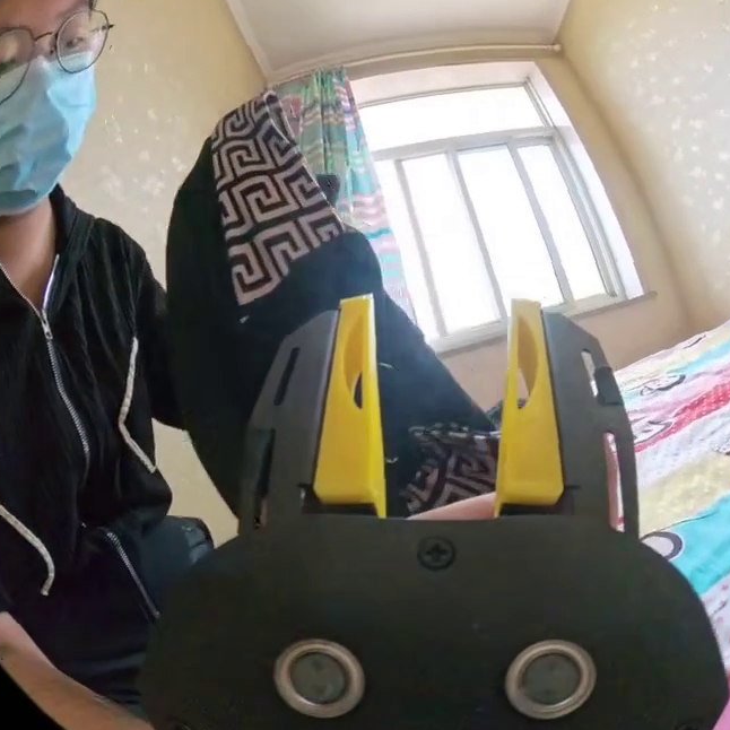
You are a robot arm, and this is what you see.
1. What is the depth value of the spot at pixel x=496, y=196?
That's 1.84 metres.
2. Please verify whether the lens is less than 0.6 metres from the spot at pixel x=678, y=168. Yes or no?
No
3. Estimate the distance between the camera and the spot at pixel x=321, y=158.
Depth: 1.61 metres.
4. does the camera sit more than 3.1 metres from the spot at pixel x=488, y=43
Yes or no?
No
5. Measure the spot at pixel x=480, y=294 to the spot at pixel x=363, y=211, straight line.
I'd say 0.90 metres.
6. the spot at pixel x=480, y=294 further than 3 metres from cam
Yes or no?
No
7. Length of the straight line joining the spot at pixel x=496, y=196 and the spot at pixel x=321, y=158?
Estimated: 1.22 metres.
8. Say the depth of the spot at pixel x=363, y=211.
About 1.68 metres from the camera.
